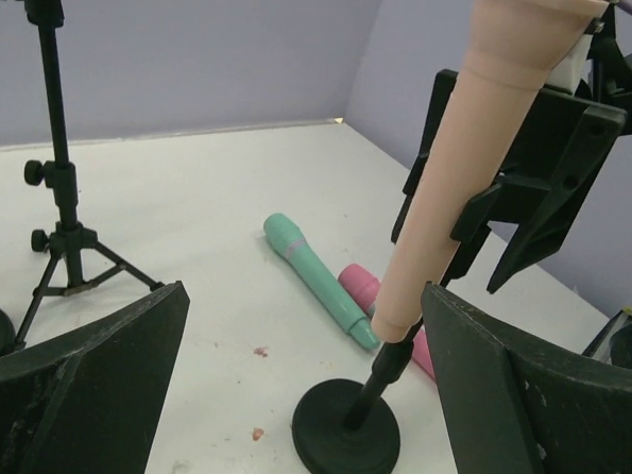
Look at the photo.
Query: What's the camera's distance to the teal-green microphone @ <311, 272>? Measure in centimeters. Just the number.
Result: 54.1
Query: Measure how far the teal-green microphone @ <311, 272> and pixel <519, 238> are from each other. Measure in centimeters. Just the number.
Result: 31.6
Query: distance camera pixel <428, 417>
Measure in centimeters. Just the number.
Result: 45.2
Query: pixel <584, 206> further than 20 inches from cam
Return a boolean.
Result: True
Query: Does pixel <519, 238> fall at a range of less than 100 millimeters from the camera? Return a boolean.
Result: False
